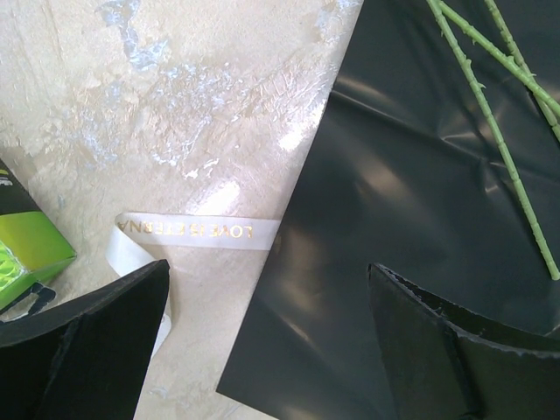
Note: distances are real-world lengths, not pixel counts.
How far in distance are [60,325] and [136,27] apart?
0.251 meters

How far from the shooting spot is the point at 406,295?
0.104 meters

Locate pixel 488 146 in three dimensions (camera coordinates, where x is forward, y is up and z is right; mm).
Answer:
(256, 50, 153)

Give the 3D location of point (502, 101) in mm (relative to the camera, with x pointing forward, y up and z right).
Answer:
(251, 82, 161)

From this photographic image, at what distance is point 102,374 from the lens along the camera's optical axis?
3.67 inches

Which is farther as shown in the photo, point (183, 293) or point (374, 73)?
point (183, 293)

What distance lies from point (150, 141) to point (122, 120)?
1.06 inches

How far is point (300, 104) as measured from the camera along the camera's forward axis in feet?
0.850

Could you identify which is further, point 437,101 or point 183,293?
point 183,293

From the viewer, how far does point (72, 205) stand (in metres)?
0.270

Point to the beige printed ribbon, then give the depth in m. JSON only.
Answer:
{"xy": [201, 228], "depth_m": 0.270}

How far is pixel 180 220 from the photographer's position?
269mm

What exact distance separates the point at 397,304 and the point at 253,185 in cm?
17.5

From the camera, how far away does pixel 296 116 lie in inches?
10.24

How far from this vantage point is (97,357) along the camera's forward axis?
0.297 ft

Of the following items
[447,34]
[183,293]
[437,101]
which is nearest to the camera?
[447,34]

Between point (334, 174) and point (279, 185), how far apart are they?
1.69 inches

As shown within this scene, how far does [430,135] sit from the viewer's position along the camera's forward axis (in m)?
0.256
